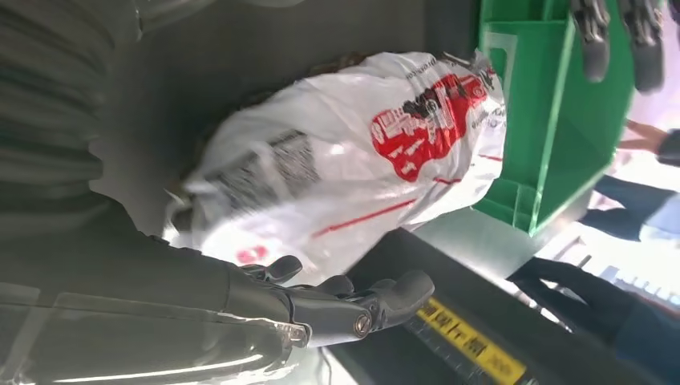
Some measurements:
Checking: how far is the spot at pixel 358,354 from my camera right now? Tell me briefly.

From where the picture was taken, the spot at pixel 358,354 is about 286 mm away.

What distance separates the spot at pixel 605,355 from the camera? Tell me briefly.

The distance between the lens and the spot at pixel 605,355 is 256 mm.

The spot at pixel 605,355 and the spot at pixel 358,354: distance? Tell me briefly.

Between the spot at pixel 605,355 and the spot at pixel 358,354, the distance is 186 mm.

